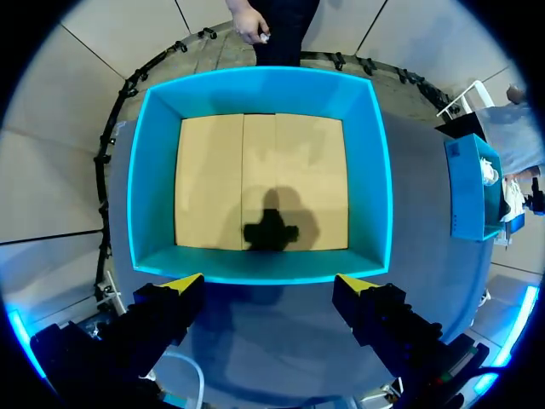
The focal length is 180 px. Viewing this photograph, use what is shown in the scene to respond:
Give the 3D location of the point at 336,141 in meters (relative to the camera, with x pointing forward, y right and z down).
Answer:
(0.339, 0.138, -0.139)

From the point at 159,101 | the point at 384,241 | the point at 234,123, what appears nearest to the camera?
the point at 384,241

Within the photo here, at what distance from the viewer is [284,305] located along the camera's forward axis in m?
0.343

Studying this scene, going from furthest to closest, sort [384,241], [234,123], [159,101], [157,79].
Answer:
1. [157,79]
2. [234,123]
3. [159,101]
4. [384,241]

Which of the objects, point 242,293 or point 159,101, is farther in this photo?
point 242,293

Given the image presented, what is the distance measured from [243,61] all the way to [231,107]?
4.188ft

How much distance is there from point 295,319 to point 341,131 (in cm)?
42.0

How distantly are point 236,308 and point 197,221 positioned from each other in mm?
205

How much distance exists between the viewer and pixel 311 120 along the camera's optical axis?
33.7cm

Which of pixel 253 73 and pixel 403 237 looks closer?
pixel 253 73

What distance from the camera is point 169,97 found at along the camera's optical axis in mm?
244

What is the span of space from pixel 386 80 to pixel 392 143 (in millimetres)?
1592

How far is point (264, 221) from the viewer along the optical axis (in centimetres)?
34.0

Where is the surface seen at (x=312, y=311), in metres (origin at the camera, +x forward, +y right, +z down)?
(0.344, 0.093, 0.226)

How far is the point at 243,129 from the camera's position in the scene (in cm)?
33.8

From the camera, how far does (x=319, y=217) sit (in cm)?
34.1

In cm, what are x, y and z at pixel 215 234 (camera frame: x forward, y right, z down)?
(34.0, -10.9, 5.1)

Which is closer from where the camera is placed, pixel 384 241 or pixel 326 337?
pixel 384 241

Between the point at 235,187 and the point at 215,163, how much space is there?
65mm

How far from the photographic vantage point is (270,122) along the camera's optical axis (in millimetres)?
338

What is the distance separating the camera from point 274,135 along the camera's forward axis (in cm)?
33.9

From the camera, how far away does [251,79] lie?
228mm

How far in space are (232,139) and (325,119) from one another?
0.199 metres
